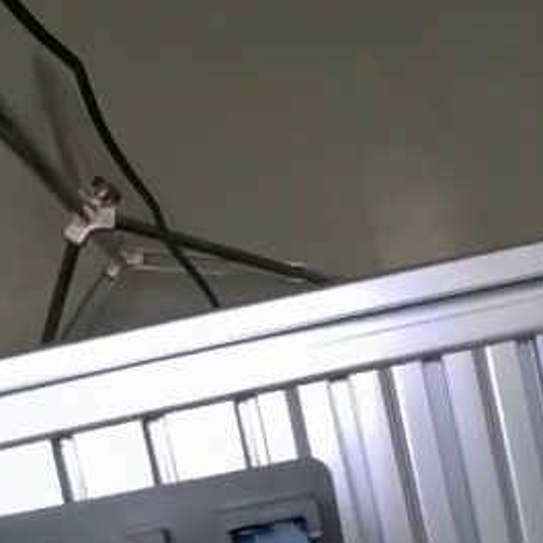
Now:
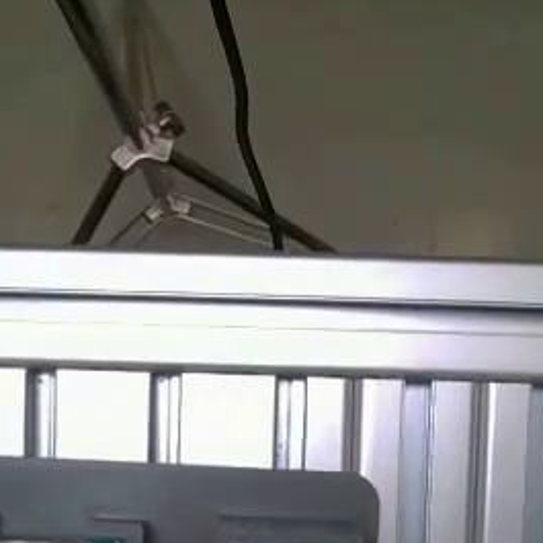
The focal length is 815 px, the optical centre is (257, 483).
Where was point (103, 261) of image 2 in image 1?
[86, 347]
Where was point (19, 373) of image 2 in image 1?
[45, 444]
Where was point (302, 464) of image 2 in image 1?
[268, 458]
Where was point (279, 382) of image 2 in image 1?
[237, 403]
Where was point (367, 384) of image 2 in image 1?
[301, 389]
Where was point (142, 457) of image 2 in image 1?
[150, 483]
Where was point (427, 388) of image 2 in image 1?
[346, 381]
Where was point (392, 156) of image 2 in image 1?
[313, 163]
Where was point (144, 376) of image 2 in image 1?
[137, 423]
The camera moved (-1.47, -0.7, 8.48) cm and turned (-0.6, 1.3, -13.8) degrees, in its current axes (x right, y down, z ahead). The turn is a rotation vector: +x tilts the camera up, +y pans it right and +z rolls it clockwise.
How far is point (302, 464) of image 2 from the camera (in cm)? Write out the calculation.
Same point in image 1: (268, 458)
Lens distortion: small
Corrected for the turn = (268, 458) rotated by (0.6, -1.3, 13.8) degrees = (256, 451)
Disparity in x = 256 − 302 = -46 px
Pixels from centre = 256 − 257 = -1 px
Depth = (focal length × move right − pixels from centre × move ahead) ÷ disparity = (815 × (-1.47) − (-1) × 8.48) ÷ (-46) = (-1198.05 − (-8.48)) ÷ (-46) = -1189.57 ÷ (-46) = 25.9 cm
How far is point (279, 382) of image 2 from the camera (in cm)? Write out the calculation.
Same point in image 1: (237, 403)
Lens distortion: small
Corrected for the turn = (237, 403) rotated by (0.6, -1.3, 13.8) degrees = (239, 390)
Disparity in x = 239 − 279 = -40 px
Pixels from centre = 239 − 257 = -18 px
Depth = (focal length × move right − pixels from centre × move ahead) ÷ disparity = (815 × (-1.47) − (-18) × 8.48) ÷ (-40) = (-1198.05 − (-152.64)) ÷ (-40) = -1045.41 ÷ (-40) = 26.1 cm
